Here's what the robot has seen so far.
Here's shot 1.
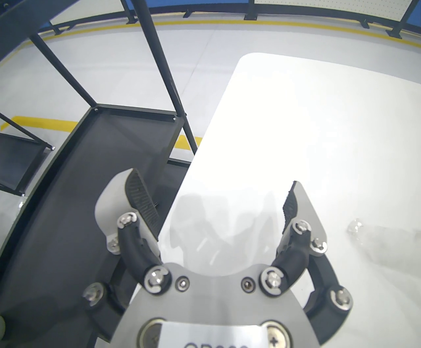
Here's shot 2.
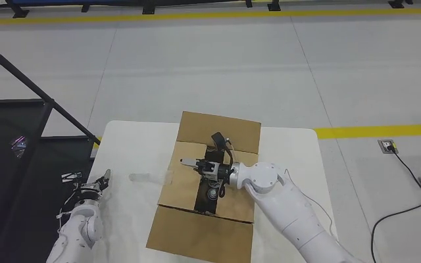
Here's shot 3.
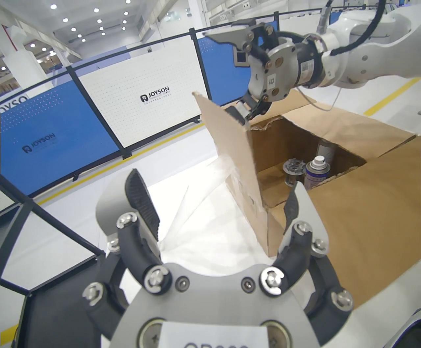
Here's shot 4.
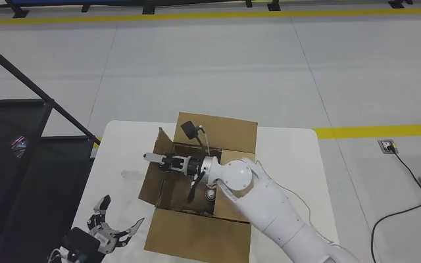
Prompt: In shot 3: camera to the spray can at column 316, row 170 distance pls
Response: Around 31.1 centimetres.

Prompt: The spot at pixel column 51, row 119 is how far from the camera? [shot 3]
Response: Around 162.7 centimetres.

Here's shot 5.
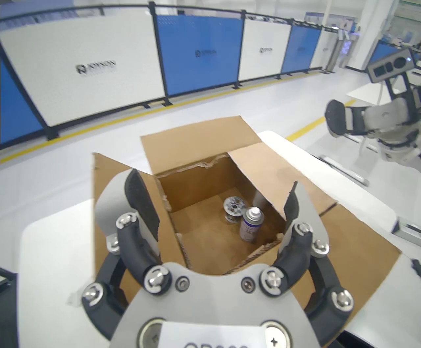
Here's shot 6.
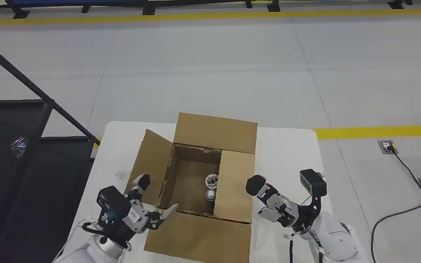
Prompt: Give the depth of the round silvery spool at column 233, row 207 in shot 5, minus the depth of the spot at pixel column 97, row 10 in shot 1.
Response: -130.4 centimetres.

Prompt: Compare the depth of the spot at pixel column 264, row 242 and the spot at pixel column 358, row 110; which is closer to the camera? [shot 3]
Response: The spot at pixel column 264, row 242.

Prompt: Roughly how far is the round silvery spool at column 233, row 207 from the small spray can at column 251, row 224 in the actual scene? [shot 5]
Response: Around 7.9 centimetres.

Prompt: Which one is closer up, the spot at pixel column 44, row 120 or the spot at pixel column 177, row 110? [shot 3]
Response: The spot at pixel column 44, row 120.

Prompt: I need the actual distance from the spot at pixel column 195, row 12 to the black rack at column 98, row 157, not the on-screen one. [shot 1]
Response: Around 214.4 centimetres.

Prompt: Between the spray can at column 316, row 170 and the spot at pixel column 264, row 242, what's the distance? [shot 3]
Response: Around 17.6 centimetres.

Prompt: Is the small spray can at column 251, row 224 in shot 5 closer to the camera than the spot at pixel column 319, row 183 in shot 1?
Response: Nope.

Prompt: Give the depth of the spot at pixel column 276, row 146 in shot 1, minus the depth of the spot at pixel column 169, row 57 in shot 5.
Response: -183.7 centimetres.

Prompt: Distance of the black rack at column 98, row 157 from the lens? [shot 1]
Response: Around 47.2 centimetres.

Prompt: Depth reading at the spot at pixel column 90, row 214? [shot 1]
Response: Around 39.8 centimetres.

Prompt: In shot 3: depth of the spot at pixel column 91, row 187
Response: Around 181.6 centimetres.

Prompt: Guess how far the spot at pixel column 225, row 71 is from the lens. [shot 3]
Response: Around 232.9 centimetres.

